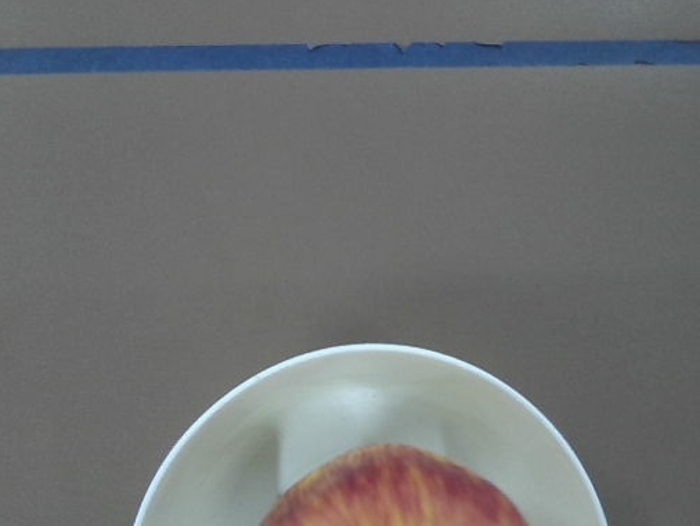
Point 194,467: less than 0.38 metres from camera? Yes
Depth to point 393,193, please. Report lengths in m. Roughly 0.223 metres from the viewpoint.
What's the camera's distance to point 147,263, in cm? Estimated at 21.5 centimetres.
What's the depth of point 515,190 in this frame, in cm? That's 22.5 centimetres.
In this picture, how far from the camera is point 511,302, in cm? About 21.7 centimetres from the camera.
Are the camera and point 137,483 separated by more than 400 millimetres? No
